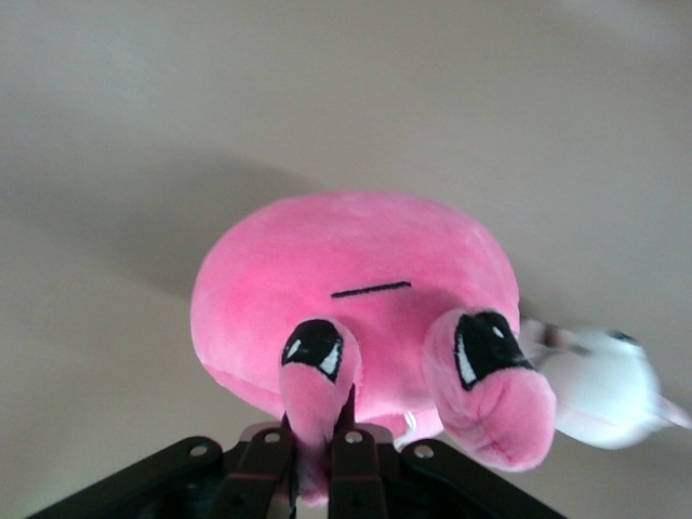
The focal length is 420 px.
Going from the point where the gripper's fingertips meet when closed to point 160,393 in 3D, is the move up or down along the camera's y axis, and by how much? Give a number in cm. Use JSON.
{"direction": "down", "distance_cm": 9.3}

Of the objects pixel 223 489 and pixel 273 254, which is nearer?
pixel 223 489

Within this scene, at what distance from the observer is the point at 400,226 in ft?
0.664

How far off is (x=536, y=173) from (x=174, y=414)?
518 millimetres

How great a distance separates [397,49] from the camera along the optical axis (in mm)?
434

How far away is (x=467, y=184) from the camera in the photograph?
475 mm

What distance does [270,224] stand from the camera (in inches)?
7.95

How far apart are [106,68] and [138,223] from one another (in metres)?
0.156

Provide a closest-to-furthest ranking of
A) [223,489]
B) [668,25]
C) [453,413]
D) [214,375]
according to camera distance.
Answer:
[223,489], [453,413], [214,375], [668,25]

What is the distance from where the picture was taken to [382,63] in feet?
1.430

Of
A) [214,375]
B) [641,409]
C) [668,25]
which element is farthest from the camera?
[668,25]

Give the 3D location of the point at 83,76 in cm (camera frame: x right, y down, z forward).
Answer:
(-26.4, -18.7, 41.3)

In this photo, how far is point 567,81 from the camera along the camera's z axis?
458mm

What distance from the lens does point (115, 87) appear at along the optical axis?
1.371 feet

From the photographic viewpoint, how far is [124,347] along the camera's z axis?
483 millimetres

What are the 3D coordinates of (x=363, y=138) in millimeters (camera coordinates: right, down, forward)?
(16, -135, 453)

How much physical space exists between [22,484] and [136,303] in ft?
0.926

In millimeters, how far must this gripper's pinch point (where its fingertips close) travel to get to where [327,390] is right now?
40

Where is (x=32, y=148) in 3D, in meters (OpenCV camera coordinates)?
(-0.323, -0.118, 0.424)

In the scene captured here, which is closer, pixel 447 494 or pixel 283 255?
pixel 447 494

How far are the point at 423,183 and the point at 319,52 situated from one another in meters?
0.175

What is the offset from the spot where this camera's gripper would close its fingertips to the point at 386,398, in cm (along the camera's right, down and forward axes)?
(2.6, -0.7, 0.9)

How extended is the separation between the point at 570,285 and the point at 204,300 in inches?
18.54

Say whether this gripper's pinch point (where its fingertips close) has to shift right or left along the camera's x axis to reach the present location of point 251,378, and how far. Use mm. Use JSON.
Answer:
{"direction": "left", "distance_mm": 31}

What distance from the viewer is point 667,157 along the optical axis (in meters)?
0.489

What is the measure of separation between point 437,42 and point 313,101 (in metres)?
0.144

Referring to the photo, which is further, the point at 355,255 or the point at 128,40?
the point at 128,40
